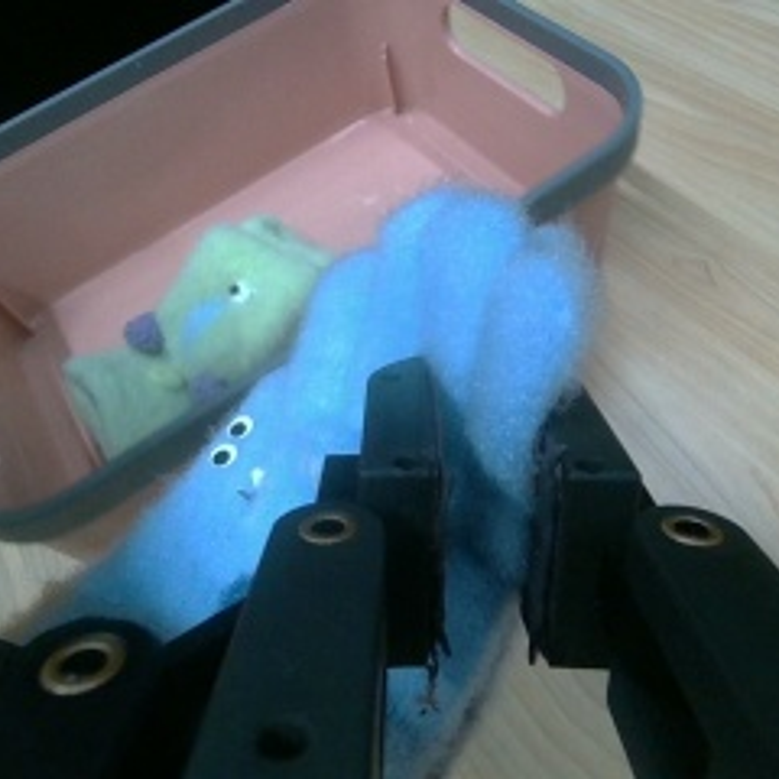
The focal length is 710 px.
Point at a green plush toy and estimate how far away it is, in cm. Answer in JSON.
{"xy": [206, 342], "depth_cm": 26.5}
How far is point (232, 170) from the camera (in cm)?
36.8
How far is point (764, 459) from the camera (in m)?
0.26
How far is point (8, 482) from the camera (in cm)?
24.4
